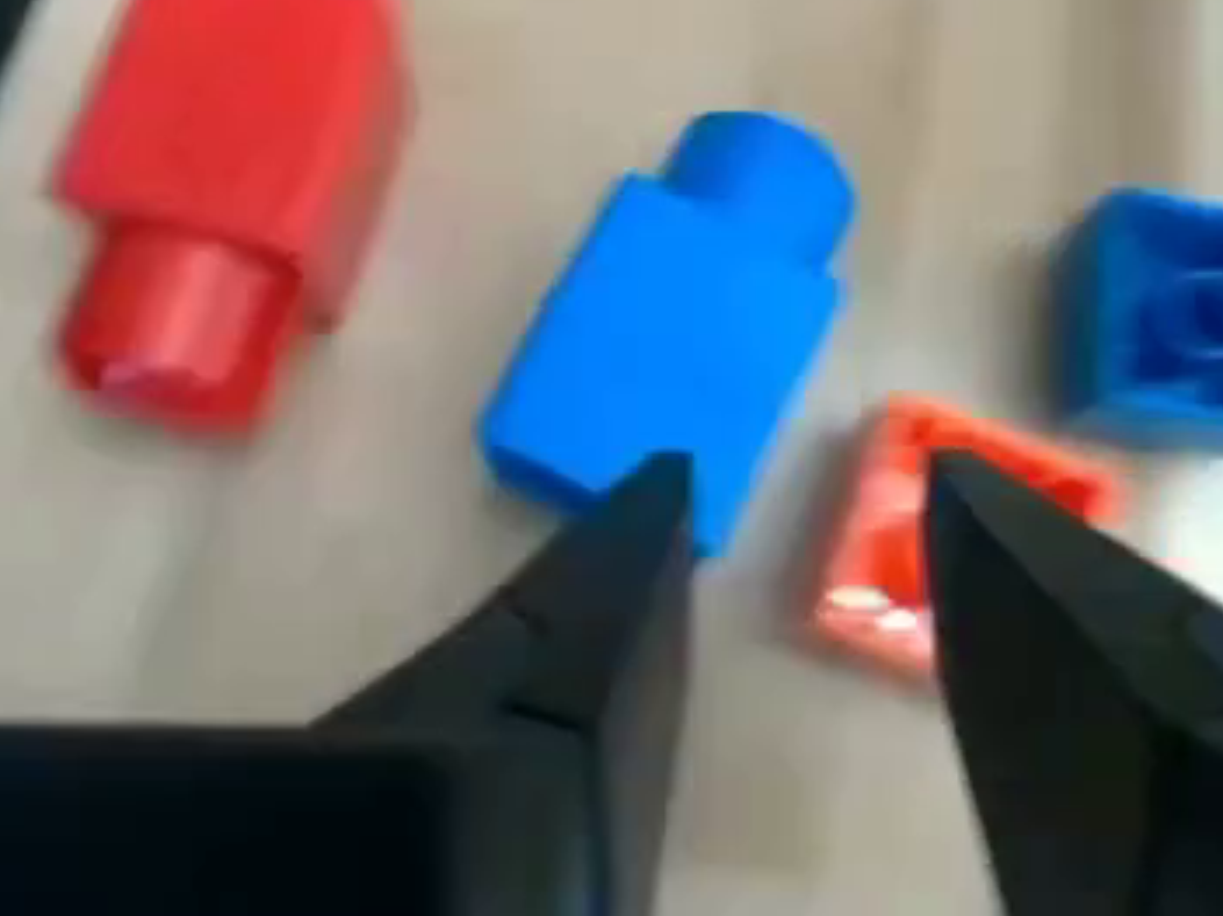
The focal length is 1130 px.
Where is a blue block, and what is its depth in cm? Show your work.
Location: (667, 346)
Opposite edges: (568, 264), (805, 382)
Span in the image = √((805 − 568)² + (382 − 264)²) = 265 px
True span ≈ 3.2 cm
Depth = focal length × true span ÷ span in the image = 1130 × 3.2 ÷ 265 = 13.6 cm
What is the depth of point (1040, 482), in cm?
14.7
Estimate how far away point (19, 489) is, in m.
0.148
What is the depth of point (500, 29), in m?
0.177
